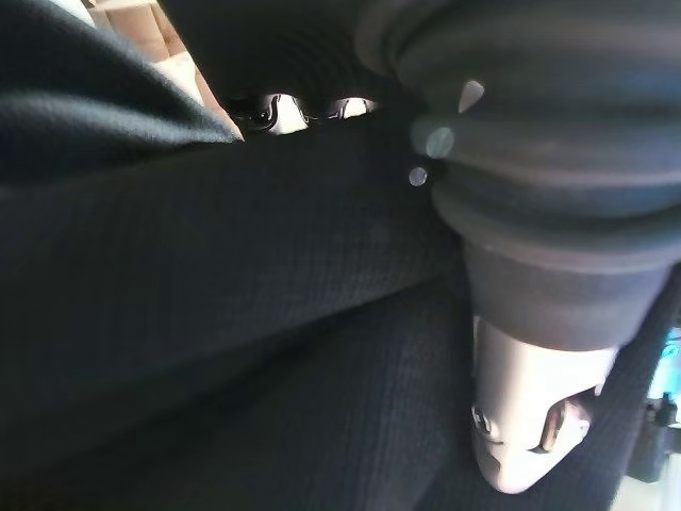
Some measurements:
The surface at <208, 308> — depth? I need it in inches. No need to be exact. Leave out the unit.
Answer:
2
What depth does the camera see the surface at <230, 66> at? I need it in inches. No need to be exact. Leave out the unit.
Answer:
3
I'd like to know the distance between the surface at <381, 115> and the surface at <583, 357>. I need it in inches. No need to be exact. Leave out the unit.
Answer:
2
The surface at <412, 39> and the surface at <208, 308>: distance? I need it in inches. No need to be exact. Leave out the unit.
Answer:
2
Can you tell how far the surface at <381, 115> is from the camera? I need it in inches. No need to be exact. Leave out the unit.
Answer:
2
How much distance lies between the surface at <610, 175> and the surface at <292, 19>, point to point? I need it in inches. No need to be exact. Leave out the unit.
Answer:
2
